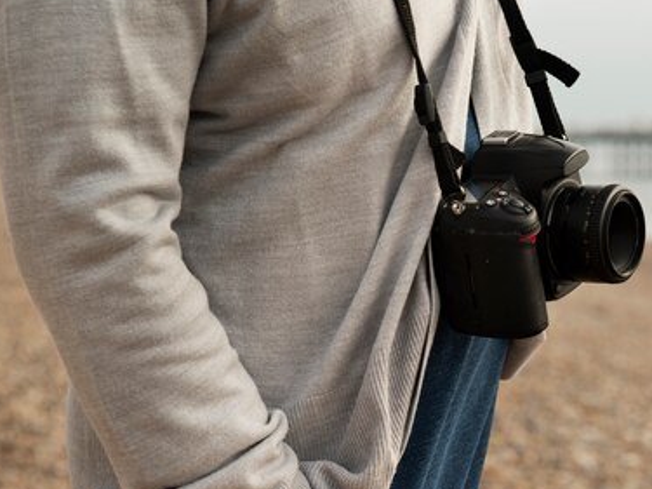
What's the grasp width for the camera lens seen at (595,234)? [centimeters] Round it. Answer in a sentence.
To fit around the camera lens seen at (595,234), the fingers should spread 6 cm.
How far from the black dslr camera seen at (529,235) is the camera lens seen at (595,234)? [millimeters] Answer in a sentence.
The real-world distance between the camera lens seen at (595,234) and the black dslr camera seen at (529,235) is approximately 51 mm.
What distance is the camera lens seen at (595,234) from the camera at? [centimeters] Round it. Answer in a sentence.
The estimated depth of the camera lens seen at (595,234) from the camera is 110 cm.
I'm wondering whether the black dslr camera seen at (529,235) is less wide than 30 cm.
yep
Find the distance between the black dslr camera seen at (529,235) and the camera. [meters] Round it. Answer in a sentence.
Looking through the camera, the black dslr camera seen at (529,235) is about 1.07 m away.
